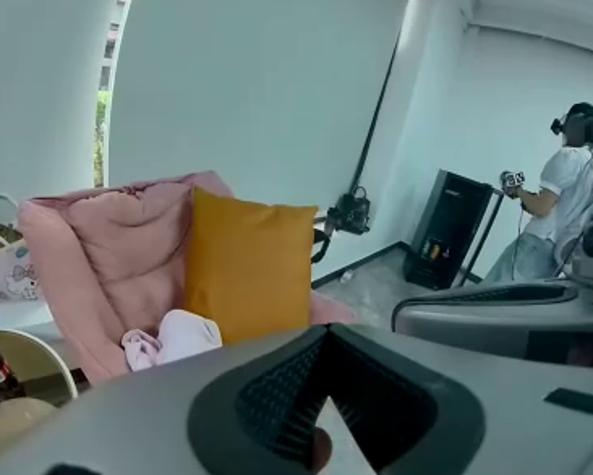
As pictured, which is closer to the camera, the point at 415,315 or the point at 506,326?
the point at 506,326

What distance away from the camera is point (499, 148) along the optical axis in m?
1.782

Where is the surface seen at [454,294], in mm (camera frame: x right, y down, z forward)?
(66, 26, 91)

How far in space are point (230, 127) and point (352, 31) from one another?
3.094 ft

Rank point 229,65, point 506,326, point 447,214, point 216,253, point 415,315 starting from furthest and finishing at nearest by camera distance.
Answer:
1. point 447,214
2. point 229,65
3. point 216,253
4. point 415,315
5. point 506,326

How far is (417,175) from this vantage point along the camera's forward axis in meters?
2.132

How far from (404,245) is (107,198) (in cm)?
267.6

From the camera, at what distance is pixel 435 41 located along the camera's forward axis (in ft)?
4.395

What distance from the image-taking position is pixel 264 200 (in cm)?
131.0

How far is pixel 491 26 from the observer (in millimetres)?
1406

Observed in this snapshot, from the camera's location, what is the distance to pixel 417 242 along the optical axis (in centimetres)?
209.6

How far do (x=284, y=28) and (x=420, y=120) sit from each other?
1369 mm

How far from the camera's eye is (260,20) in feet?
2.558

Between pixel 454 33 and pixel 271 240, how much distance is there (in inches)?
97.75

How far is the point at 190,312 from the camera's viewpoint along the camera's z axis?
0.631 metres

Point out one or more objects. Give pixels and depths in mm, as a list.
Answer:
- cloth (175, 339): 498 mm
- seat (99, 255): 513 mm
- cushion (250, 271): 653 mm

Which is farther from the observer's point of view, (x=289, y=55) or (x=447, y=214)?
(x=447, y=214)

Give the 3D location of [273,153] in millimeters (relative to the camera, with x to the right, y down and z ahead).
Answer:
(-123, -424, 1189)
